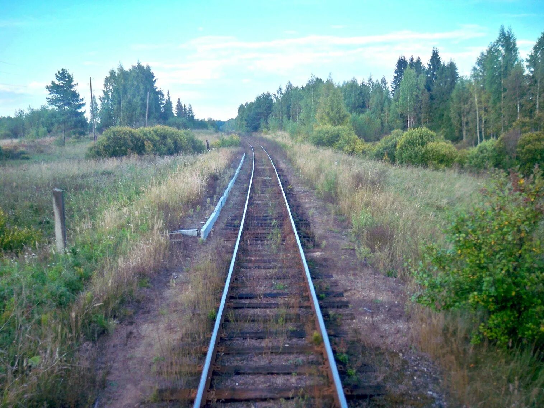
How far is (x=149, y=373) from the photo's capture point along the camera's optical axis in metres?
4.14

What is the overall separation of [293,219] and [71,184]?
8814 millimetres

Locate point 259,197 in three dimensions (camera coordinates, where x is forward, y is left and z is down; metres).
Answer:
(13.79, 0.43, -0.21)

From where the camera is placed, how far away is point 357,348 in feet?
14.8

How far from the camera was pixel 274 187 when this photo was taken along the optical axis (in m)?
15.9

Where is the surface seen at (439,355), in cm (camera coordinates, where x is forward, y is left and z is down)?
(427, -178, 161)

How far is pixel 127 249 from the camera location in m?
7.17

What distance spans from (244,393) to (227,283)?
244cm

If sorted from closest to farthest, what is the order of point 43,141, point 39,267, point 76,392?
point 76,392
point 39,267
point 43,141

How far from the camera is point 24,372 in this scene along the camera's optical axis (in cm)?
373

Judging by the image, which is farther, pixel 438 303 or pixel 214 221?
pixel 214 221

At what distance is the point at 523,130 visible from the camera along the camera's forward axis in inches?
1252

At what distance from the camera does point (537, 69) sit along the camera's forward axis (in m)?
38.5

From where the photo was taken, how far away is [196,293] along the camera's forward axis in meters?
5.84

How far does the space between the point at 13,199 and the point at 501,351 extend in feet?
42.1

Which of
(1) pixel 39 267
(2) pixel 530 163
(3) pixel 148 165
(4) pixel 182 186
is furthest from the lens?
(2) pixel 530 163

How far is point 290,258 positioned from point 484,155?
22484 mm

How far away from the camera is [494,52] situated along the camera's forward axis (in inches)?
1821

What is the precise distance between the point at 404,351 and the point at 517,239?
5.55 feet

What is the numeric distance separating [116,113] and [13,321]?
62.0 meters

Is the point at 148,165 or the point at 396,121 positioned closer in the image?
the point at 148,165

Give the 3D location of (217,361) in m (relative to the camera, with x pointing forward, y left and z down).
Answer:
(4.21, 0.57, 1.65)
